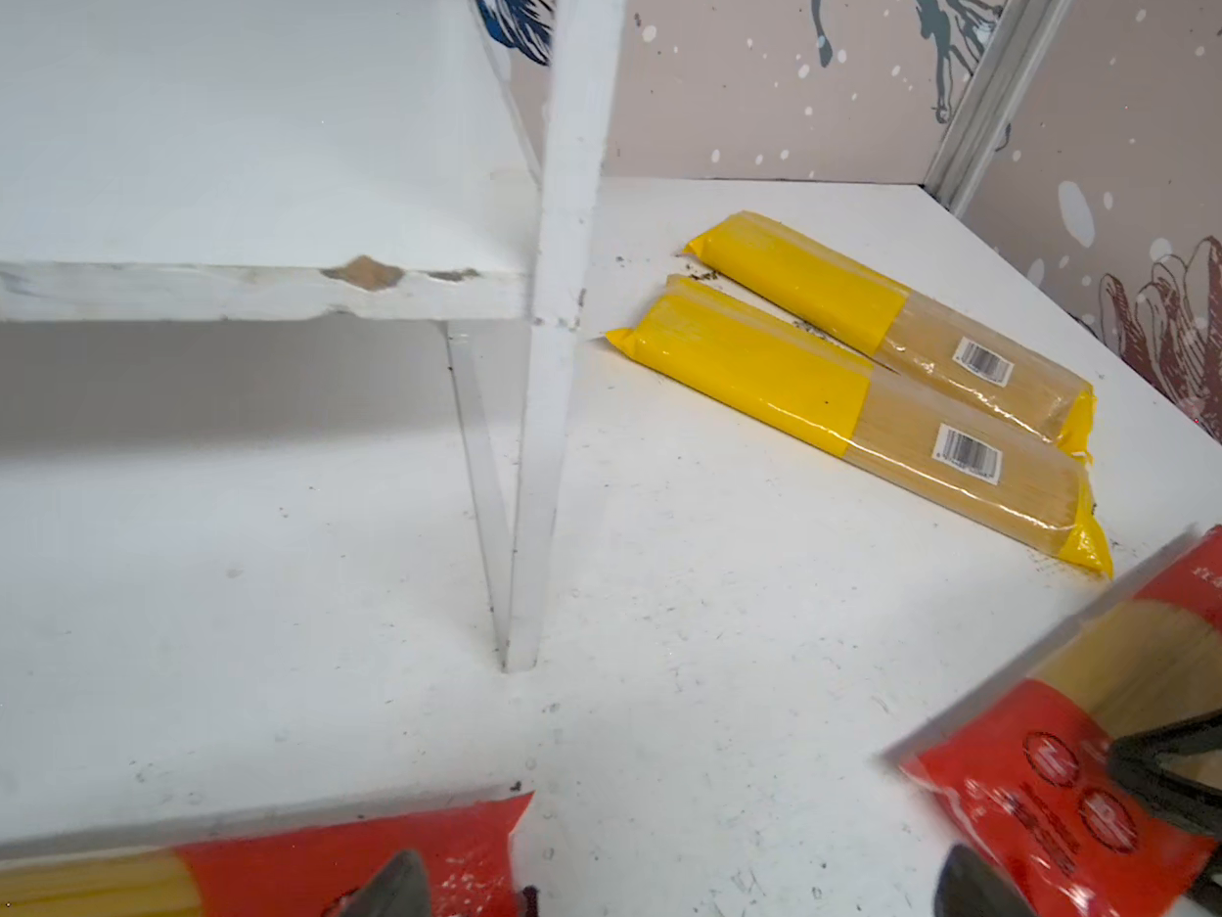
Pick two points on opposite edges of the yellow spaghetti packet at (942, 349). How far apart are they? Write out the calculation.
Real size ≈ 28.6 cm
Edges: (709, 230), (1091, 426)
Size in pixels = √((1091 - 709)² + (426 - 230)²) = 429 px
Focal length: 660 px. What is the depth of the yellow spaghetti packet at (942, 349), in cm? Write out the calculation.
Depth = focal length · real size / size in pixels = 660 · 28.6 / 429 = 44.0 cm
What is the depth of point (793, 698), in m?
0.28
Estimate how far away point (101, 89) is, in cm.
15.1
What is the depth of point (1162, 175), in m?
0.57
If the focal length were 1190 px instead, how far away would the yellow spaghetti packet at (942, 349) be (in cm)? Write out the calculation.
Depth = focal length · real size / size in pixels = 1190 · 28.6 / 429 = 79.3 cm
